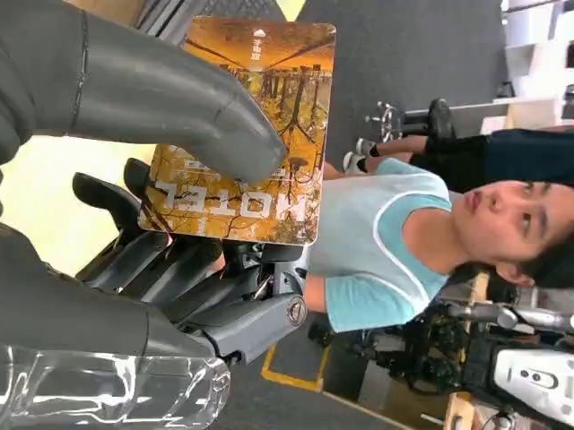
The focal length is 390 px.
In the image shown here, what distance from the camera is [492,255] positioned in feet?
2.213

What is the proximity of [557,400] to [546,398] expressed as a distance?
0.034m

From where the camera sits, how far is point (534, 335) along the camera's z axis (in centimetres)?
184.1

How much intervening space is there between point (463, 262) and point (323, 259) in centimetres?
27.1

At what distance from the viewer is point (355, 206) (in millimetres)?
826

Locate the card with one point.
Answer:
(300, 125)

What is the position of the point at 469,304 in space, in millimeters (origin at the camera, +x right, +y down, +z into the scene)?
(945, 465, 2044)

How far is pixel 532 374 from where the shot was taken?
1625mm

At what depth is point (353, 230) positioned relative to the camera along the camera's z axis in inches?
31.95

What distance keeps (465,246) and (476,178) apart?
1.404 metres

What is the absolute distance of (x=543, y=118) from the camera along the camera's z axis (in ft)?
8.137

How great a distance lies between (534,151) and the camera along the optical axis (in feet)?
5.893

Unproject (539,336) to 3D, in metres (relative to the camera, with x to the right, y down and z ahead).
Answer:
(1.169, 0.565, 1.831)

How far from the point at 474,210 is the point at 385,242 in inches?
7.00

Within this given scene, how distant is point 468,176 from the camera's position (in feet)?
6.489
